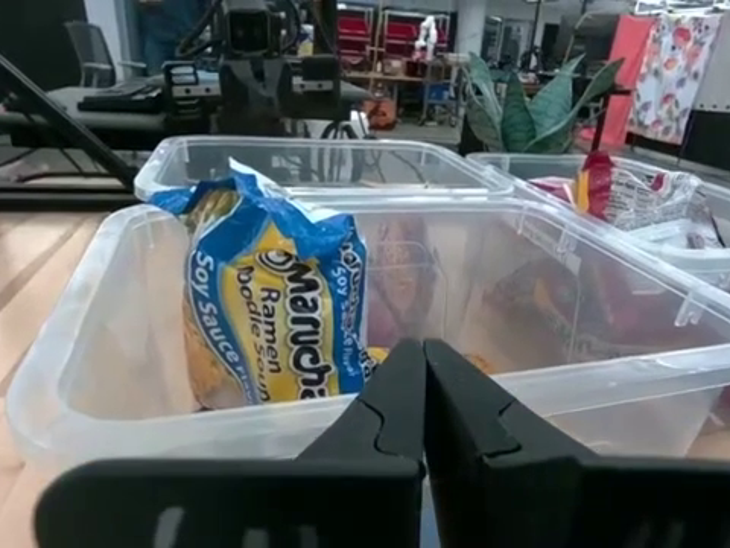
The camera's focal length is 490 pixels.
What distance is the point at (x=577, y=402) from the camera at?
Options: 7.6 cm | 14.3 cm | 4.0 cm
14.3 cm
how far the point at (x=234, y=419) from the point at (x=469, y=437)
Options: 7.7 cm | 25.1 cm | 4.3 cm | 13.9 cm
7.7 cm
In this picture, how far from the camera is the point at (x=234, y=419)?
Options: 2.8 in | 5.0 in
5.0 in
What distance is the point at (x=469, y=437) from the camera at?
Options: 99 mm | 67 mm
67 mm
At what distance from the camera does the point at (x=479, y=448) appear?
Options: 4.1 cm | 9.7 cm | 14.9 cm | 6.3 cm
6.3 cm
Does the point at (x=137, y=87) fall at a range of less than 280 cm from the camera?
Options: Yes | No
Yes
